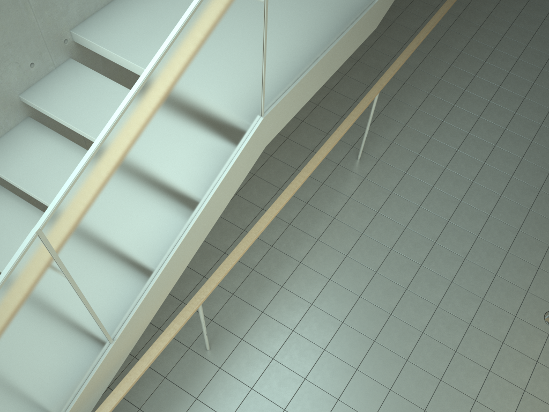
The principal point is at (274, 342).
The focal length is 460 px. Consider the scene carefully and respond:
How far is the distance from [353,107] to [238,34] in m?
3.51

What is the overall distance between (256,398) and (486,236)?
2.85m

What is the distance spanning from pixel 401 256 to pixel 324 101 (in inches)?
87.0

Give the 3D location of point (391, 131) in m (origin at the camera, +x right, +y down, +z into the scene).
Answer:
(1.30, -2.36, 5.10)

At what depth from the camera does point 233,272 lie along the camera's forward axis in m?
4.22

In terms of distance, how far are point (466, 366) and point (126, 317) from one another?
287cm

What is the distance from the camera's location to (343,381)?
3.84 metres

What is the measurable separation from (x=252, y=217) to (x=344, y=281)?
113 centimetres

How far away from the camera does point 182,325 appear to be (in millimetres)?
3028

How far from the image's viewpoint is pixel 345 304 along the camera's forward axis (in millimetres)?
4143

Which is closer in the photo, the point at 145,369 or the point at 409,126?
the point at 145,369

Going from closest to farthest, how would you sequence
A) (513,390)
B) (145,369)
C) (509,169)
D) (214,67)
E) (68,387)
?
(214,67)
(68,387)
(145,369)
(513,390)
(509,169)

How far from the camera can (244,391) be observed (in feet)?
12.3

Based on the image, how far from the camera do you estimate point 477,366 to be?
396 centimetres

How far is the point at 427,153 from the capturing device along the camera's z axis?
4981 millimetres

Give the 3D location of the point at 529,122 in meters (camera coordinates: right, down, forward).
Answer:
(2.95, -2.55, 5.28)

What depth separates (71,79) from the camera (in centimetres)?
311

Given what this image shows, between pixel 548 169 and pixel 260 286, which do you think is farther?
pixel 548 169

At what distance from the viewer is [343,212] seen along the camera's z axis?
4.58 meters

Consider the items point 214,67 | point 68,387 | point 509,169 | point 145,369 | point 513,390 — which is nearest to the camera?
point 214,67

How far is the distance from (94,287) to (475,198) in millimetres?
4102

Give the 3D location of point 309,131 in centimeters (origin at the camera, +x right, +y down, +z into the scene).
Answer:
(39, -233, 503)

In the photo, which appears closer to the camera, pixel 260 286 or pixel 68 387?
pixel 68 387
